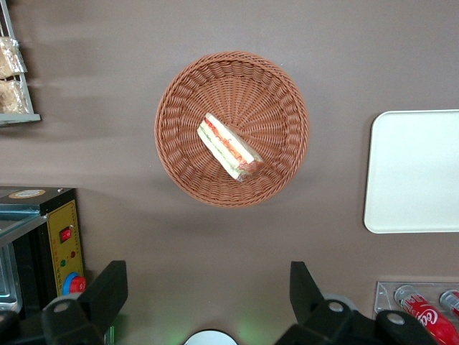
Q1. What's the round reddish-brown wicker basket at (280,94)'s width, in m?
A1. roughly 0.290 meters

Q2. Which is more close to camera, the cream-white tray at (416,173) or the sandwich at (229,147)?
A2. The closer one is the sandwich.

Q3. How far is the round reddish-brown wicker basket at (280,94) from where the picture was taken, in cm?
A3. It's about 53.0 centimeters away.

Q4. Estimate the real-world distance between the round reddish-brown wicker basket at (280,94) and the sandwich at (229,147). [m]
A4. It's about 0.150 meters.

